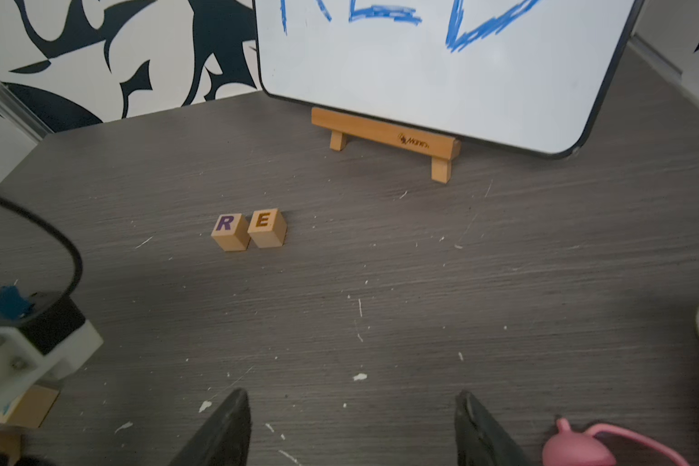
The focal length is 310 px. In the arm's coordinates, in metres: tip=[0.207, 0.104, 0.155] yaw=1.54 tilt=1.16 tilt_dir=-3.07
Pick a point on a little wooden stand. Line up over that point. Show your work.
Little wooden stand: at (427, 143)
Where the gripper would land: (416, 456)
Offset right in the picture ≈ 0.042 m
Offset up in the picture ≈ 0.239 m
Picture right, in the arm's axes = (cos(yaw), sin(yaw)) = (cos(1.54), sin(1.54)) = (0.031, 1.000)
Picture up, in the arm's axes = (-sin(yaw), cos(yaw)) = (-1.000, 0.031)
Move = offset right · picture right + offset up · picture up = 0.042 · (0.031, 1.000) + 0.239 · (-1.000, 0.031) = (-0.238, 0.049) m
New position = tip + move = (0.207, 0.104) + (-0.238, 0.049) = (-0.031, 0.153) m
Length of the move = √((-0.238)² + 0.049²) = 0.243 m
Lined up before moving (within 0.02 m)? 0.243 ≥ 0.02, so no
